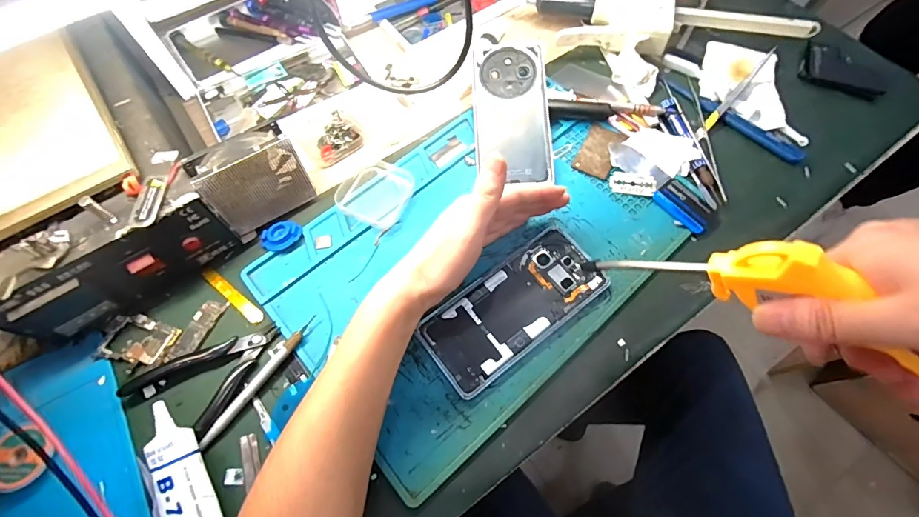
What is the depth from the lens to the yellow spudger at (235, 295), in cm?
37.7
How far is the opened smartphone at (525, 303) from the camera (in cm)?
36.1
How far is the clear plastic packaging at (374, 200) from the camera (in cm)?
41.2
